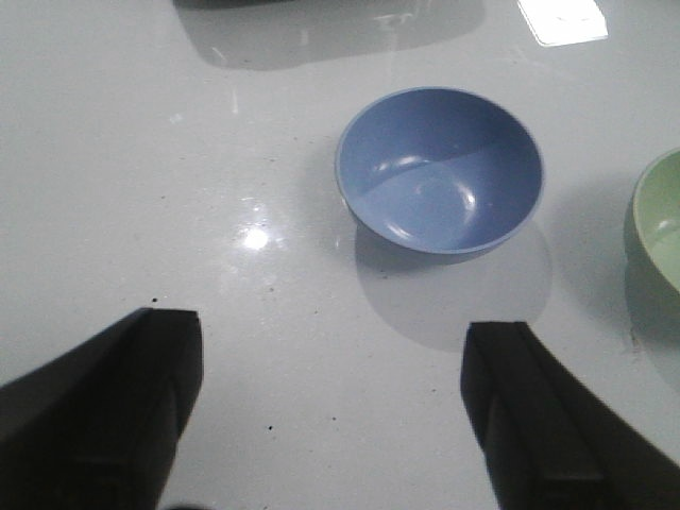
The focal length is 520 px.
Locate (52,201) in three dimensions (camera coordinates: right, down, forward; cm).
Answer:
(-21.3, -2.4, 39.0)

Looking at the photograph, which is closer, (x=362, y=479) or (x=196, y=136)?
(x=362, y=479)

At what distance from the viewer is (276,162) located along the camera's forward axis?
0.406m

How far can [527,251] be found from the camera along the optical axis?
36.6 cm

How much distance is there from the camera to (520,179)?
348 millimetres

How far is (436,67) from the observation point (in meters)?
0.454

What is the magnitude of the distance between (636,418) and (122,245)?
34.7 centimetres

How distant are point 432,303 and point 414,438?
0.086 meters

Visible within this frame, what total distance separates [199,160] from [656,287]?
1.050 ft

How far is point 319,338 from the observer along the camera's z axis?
0.336 m

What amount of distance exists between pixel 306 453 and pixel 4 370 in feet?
0.641

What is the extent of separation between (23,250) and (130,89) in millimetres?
159

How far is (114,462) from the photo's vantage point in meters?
0.075

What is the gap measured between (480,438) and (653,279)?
24.9 centimetres

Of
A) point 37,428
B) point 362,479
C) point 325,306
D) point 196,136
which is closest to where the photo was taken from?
point 37,428

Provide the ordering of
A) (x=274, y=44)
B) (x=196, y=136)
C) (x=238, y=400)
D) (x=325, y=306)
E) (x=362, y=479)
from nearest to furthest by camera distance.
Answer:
(x=362, y=479), (x=238, y=400), (x=325, y=306), (x=196, y=136), (x=274, y=44)

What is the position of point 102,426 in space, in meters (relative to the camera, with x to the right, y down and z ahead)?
(-0.036, 0.029, 0.081)

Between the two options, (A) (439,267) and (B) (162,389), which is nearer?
(B) (162,389)

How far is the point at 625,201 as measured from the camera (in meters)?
0.384

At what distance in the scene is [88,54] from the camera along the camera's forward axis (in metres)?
0.467

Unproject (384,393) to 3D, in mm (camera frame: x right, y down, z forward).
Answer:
(26, 97, 319)

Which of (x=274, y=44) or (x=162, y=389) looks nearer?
(x=162, y=389)

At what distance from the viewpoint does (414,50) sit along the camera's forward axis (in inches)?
18.28
